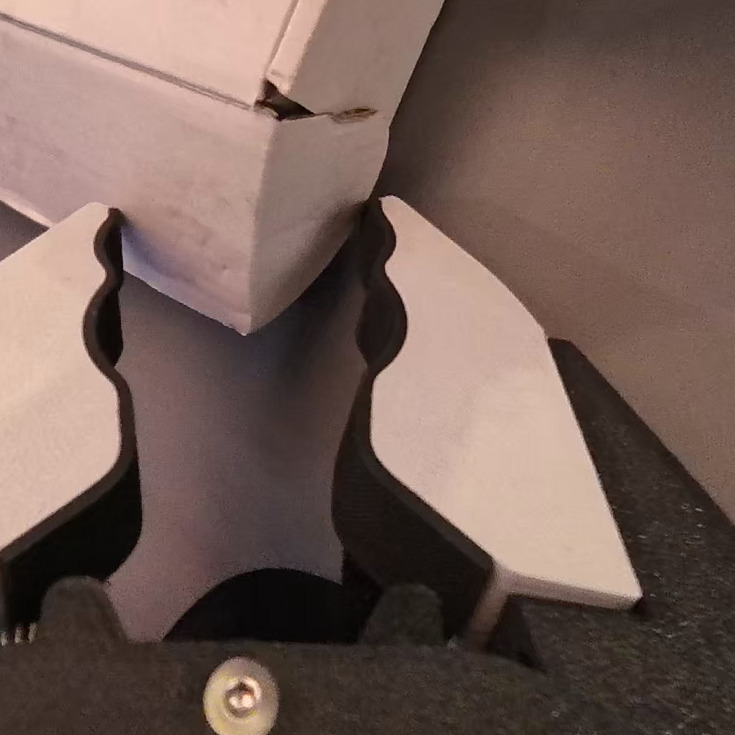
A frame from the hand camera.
<question>At what distance from the camera does point (410, 258) appear? [cm]</question>
<answer>Looks like 10.9 cm.</answer>
<question>which of point (445, 459) and point (623, 38) does the camera see from farther away</question>
<answer>Farther: point (623, 38)</answer>
<question>Determine the distance from point (575, 158) to point (623, 38). [cm]</question>
<answer>Close to 2.6 cm.</answer>
<question>Which of point (309, 327) and point (575, 158) is at the greater distance from the camera?</question>
<answer>It's point (309, 327).</answer>
<question>What's the camera's distance to point (414, 51)? [cm]</question>
<answer>Depth: 13.3 cm.</answer>
<question>Depth of point (20, 513) from the viewer? [cm]</question>
<answer>Approximately 6.5 cm.</answer>
<question>How far is point (20, 513) located from point (445, 459)? [cm]</question>
<answer>Around 4.7 cm.</answer>
